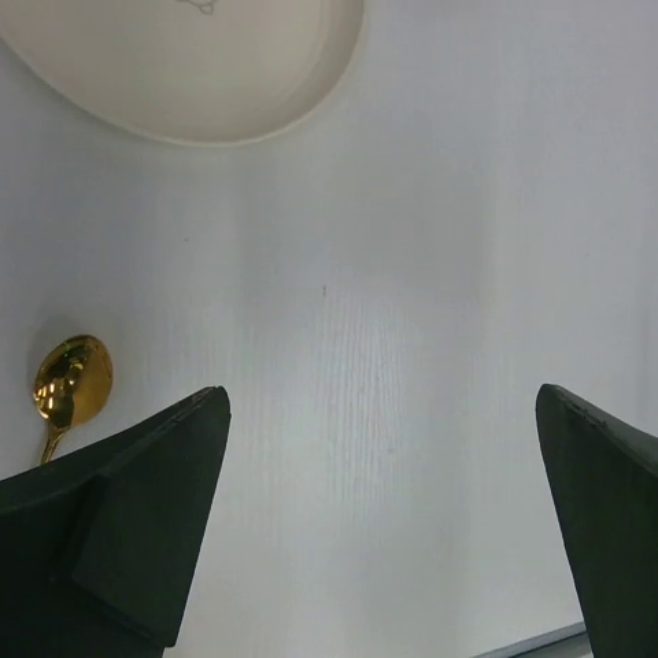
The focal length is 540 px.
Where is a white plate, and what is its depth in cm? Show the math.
Pixel: (188, 71)
Edges: (36, 71), (344, 71)
Size in pixels = 344 − 36 = 308 px
Real size ≈ 16.2 cm
Depth = focal length × real size / size in pixels = 540 × 16.2 / 308 = 28.4 cm
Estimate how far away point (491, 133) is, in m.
0.38
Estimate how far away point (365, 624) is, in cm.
35.7
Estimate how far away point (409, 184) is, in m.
0.35
